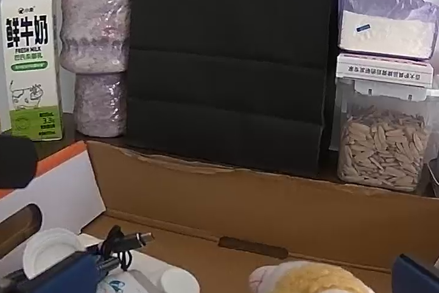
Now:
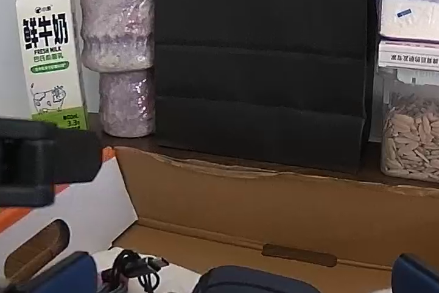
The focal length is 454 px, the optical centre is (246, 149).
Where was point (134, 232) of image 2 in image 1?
[101, 222]
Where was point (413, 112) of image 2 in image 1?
[369, 122]
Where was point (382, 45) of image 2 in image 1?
[341, 57]
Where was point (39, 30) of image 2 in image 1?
[21, 30]
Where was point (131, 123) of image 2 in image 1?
[103, 123]
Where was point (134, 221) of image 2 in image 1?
[101, 212]
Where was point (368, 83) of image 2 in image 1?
[327, 93]
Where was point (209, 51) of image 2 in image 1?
[180, 58]
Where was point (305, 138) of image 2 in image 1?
[267, 143]
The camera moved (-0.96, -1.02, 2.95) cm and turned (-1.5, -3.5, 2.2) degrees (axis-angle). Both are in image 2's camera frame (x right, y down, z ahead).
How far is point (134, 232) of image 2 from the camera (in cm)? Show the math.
In image 1: (101, 222)
Lens distortion: too large to triangulate
Depth ~ 37.2 cm
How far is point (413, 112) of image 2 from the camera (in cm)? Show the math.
In image 1: (369, 122)
Lens distortion: too large to triangulate
Depth ~ 44.3 cm
